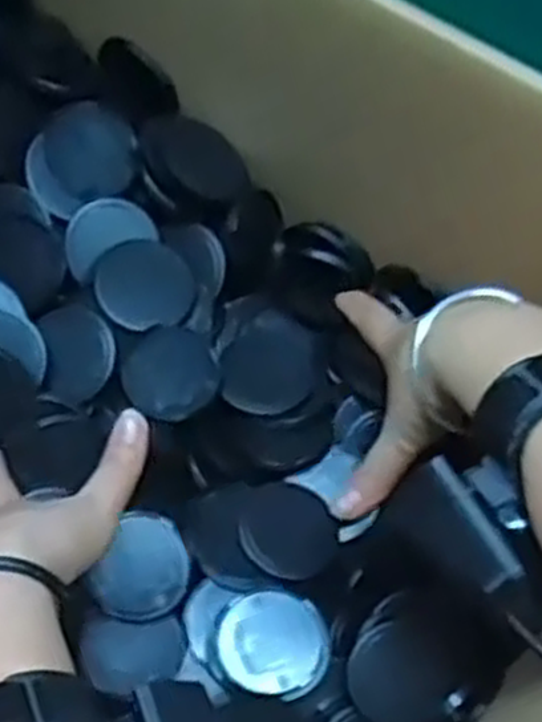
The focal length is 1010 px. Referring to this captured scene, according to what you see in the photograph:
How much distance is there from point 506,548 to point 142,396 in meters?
0.24

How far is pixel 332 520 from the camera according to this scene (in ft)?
1.63

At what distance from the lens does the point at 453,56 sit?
1.469ft

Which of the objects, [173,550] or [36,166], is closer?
[173,550]

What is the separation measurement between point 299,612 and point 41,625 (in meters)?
0.15

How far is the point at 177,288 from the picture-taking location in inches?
21.80

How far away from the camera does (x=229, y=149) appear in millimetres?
574

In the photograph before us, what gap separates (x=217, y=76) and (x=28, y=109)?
108 millimetres

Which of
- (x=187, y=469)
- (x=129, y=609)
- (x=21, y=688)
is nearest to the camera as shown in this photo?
(x=21, y=688)

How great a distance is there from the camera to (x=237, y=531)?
19.08 inches

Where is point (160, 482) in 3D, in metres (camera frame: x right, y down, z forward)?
(-0.056, 0.062, 0.511)

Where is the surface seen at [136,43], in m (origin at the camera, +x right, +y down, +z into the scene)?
(-0.071, -0.163, 0.566)

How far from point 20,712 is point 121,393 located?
0.779 feet

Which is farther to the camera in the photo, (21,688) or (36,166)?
(36,166)

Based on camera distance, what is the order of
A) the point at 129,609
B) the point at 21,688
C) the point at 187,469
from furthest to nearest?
1. the point at 187,469
2. the point at 129,609
3. the point at 21,688

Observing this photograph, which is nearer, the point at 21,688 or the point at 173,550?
the point at 21,688

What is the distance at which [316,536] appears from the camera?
0.49 meters

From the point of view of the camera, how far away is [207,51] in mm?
535

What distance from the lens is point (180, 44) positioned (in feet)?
1.78

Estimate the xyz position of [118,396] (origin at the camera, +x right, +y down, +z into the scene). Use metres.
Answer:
(-0.078, 0.019, 0.520)

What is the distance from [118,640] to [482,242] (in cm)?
26.7

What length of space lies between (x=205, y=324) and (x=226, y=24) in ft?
0.47

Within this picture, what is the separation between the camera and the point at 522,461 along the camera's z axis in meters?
0.34
